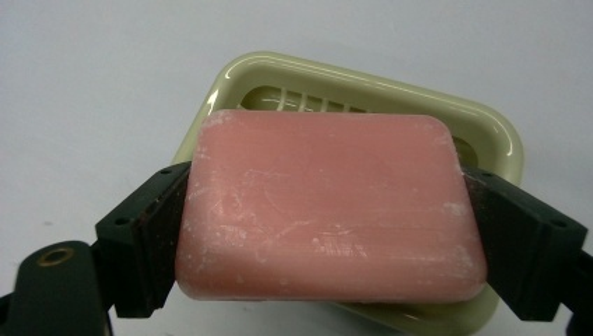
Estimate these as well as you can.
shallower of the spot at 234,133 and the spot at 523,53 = The spot at 234,133
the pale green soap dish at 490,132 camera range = 0.111 meters
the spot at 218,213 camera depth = 0.072 meters
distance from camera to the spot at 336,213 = 0.072 meters
